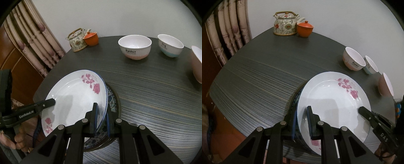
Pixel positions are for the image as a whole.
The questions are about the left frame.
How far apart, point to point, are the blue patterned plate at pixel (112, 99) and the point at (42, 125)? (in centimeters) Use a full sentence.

Taking depth into account, the blue patterned plate at pixel (112, 99) and the point at (42, 125) are 16.7 cm apart.

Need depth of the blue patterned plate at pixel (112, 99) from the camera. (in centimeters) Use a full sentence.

The camera is separated from the blue patterned plate at pixel (112, 99) by 15.6 cm.

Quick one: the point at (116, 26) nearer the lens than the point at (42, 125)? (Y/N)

N

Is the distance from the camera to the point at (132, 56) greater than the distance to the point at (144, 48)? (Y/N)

Y

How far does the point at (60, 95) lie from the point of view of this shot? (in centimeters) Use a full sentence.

The point at (60, 95) sits 17.8 cm from the camera.

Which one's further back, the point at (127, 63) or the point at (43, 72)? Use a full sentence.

Ranking the point at (127, 63) and the point at (43, 72) by depth, the farther comes out as the point at (43, 72).

